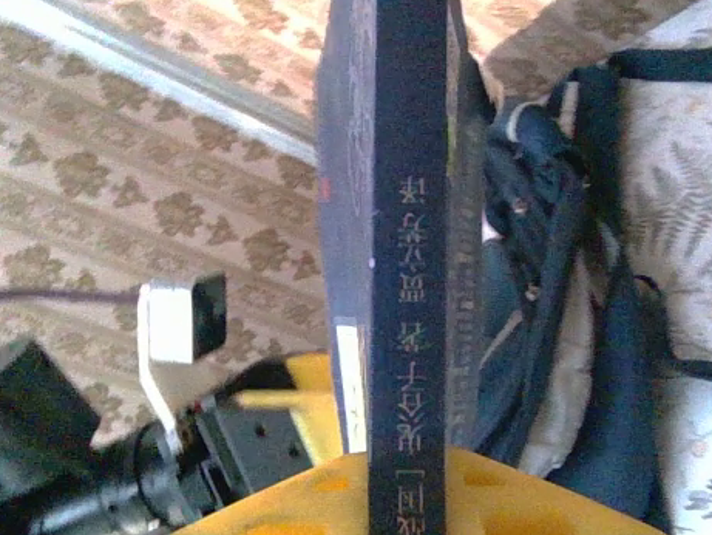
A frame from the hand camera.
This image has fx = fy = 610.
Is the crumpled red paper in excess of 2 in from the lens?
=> I can't spot any crumpled red paper.
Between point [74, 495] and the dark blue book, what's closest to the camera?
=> The dark blue book is nearer.
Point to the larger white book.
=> There isn't a larger white book in this view.
